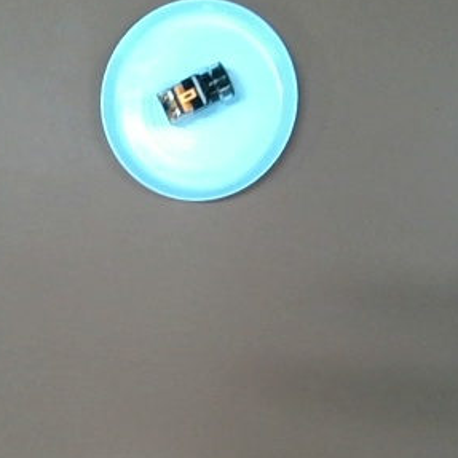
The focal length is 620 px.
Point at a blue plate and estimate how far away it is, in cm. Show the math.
Position in the image: (206, 157)
Edge pixels: (101, 99), (297, 99)
Size in the image = 297 - 101 = 196 px
Actual size: about 18.5 cm
Distance = focal length * actual size / size in the image = 620 * 18.5 / 196 = 58.5 cm
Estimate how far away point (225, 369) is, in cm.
63.4
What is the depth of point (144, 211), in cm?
62.1
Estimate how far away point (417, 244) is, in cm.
59.1
